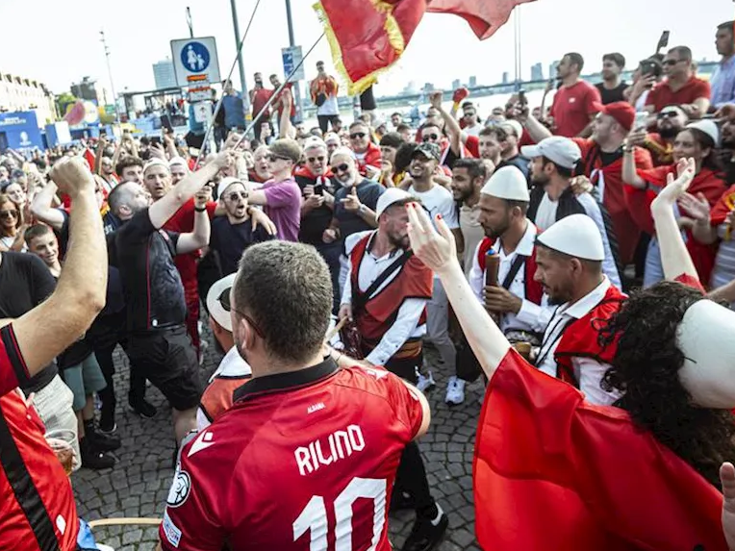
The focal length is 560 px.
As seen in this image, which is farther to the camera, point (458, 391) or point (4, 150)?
point (4, 150)

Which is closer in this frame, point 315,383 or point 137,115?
point 315,383

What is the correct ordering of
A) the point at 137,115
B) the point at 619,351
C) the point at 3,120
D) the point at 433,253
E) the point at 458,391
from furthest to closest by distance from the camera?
1. the point at 137,115
2. the point at 3,120
3. the point at 458,391
4. the point at 433,253
5. the point at 619,351

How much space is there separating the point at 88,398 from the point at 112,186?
13.3 ft

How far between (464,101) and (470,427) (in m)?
8.24

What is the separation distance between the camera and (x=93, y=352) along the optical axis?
4533 mm

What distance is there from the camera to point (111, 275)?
13.9 ft

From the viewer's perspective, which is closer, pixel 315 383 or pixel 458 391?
pixel 315 383

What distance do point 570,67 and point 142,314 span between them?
7001 millimetres

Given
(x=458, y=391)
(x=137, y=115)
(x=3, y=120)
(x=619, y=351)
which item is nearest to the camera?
(x=619, y=351)

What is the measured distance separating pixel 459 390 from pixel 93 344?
125 inches

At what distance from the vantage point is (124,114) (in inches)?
2228

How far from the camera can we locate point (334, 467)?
1650 mm

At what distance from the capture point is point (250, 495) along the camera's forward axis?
149cm

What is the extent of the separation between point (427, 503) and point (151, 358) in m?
2.23

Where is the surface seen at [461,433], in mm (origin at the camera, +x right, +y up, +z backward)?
(725, -1267, -4670)

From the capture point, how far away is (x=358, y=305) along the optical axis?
13.1 ft

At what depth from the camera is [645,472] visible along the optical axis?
1.67 metres

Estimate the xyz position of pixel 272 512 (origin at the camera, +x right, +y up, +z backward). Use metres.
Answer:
(-0.26, -0.65, -1.52)

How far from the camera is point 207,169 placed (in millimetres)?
3664

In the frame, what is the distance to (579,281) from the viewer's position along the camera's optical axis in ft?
9.17

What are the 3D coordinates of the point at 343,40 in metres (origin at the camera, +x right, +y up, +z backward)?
(-0.22, 1.95, -4.69)

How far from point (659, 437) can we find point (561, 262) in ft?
3.97
